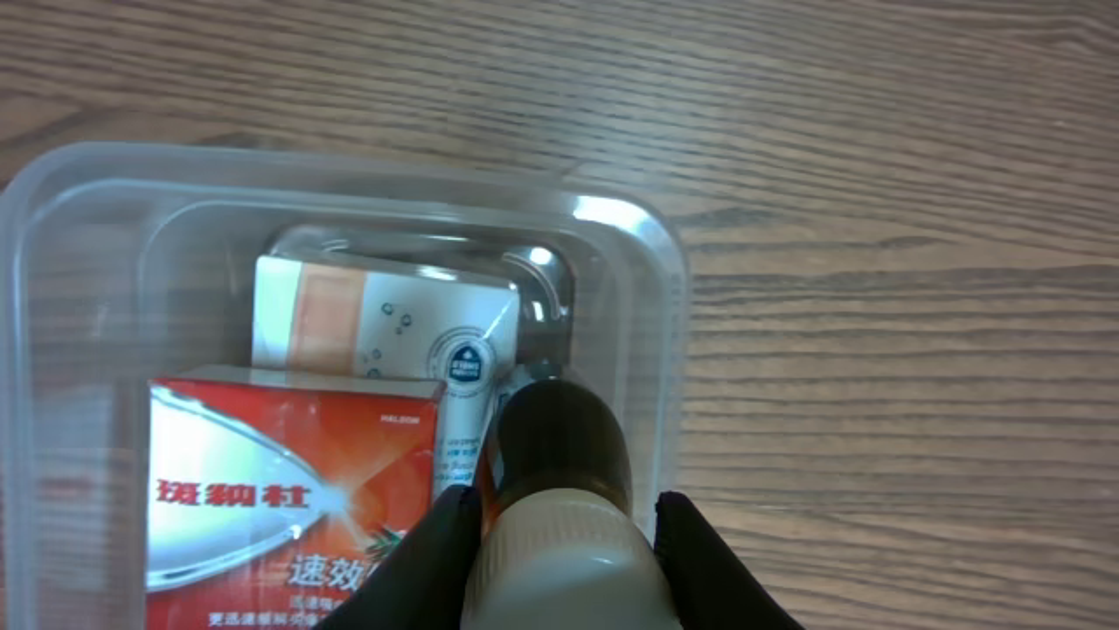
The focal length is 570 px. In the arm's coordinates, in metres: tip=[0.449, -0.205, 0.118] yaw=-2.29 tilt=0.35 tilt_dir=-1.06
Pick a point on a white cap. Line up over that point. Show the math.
White cap: pixel (565, 574)
Spot straight below the gripper: (557, 517)
Offset right in the image ~ -0.002 m
Offset up in the image ~ 0.005 m (measured in the arm's xy plane; from this camera angle, the point appears below the landing spot)
Image right, in the arm's axes = (cos(yaw), sin(yaw)) = (cos(-2.29), sin(-2.29)) = (-0.659, -0.752)
Image up, in the arm's axes = (-sin(yaw), cos(yaw)) = (0.752, -0.659)
Move = offset right * image right + offset up * image up = -0.002 * (-0.659, -0.752) + 0.005 * (0.752, -0.659) = (0.005, -0.002) m
New position = tip + move = (0.449, -0.205) + (0.005, -0.002) = (0.454, -0.207) m
Distance to move = sqrt(0.005**2 + (-0.002)**2) = 0.005 m
Already lined up (within 0.02 m)? 0.005 < 0.02, so yes
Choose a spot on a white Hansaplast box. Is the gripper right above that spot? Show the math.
White Hansaplast box: pixel (359, 315)
Spot straight below the gripper: (557, 517)
Offset right in the image ~ -0.049 m
Offset up in the image ~ 0.025 m
Image right, in the arm's axes = (cos(yaw), sin(yaw)) = (cos(-2.29), sin(-2.29)) = (-0.659, -0.752)
Image up, in the arm's axes = (-sin(yaw), cos(yaw)) = (0.752, -0.659)
Move = offset right * image right + offset up * image up = -0.049 * (-0.659, -0.752) + 0.025 * (0.752, -0.659) = (0.051, 0.020) m
New position = tip + move = (0.449, -0.205) + (0.051, 0.020) = (0.500, -0.185) m
Distance to move = sqrt(0.051**2 + 0.020**2) = 0.055 m
Lined up (within 0.02 m)? 0.055 >= 0.02, so no
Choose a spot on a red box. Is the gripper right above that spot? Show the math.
Red box: pixel (289, 475)
Spot straight below the gripper: (557, 517)
Offset right in the image ~ -0.062 m
Offset up in the image ~ -0.012 m (measured in the arm's xy plane; from this camera angle, the point appears above the landing spot)
Image right, in the arm's axes = (cos(yaw), sin(yaw)) = (cos(-2.29), sin(-2.29)) = (-0.659, -0.752)
Image up, in the arm's axes = (-sin(yaw), cos(yaw)) = (0.752, -0.659)
Move = offset right * image right + offset up * image up = -0.062 * (-0.659, -0.752) + (-0.012) * (0.752, -0.659) = (0.032, 0.055) m
New position = tip + move = (0.449, -0.205) + (0.032, 0.055) = (0.481, -0.150) m
Distance to move = sqrt(0.032**2 + 0.055**2) = 0.064 m
Lined up (within 0.02 m)? 0.064 >= 0.02, so no
